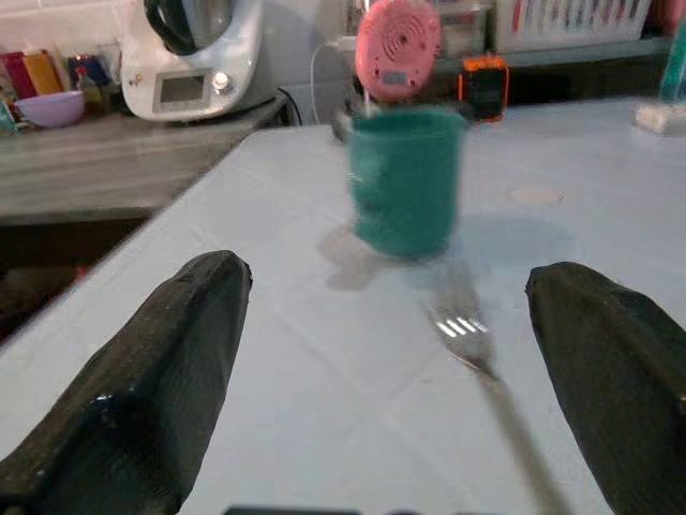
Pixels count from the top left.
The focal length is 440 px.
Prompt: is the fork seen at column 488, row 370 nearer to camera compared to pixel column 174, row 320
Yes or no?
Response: No.

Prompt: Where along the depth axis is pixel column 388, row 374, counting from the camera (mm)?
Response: 221 mm.

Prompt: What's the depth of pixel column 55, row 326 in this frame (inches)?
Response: 11.3 in.

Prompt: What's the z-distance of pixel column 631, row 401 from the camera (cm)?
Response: 6.6 cm.

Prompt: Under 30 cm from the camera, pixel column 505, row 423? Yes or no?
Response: Yes.

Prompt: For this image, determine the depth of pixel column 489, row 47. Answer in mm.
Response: 691 mm.

